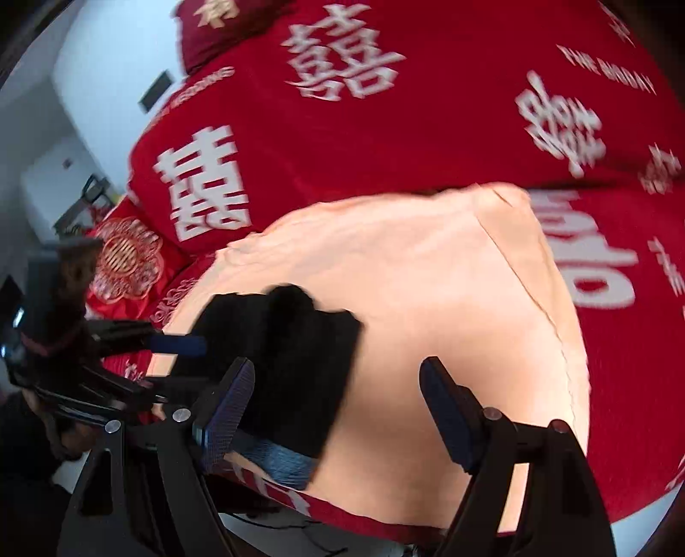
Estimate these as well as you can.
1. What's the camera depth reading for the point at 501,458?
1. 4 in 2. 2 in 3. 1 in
2
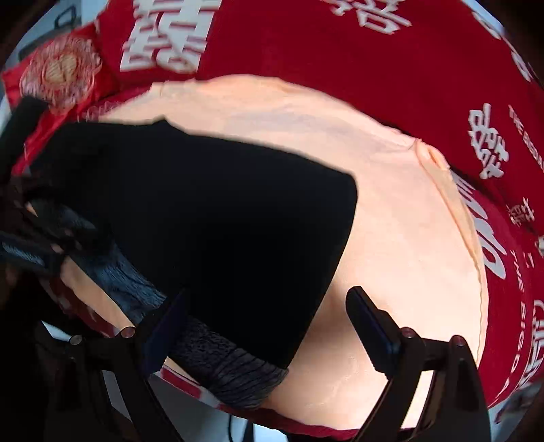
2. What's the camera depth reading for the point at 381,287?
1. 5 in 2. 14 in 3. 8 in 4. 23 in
3
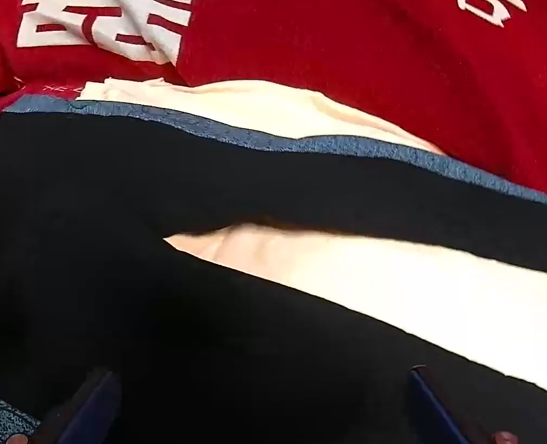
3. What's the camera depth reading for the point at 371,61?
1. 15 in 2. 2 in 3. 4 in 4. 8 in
1
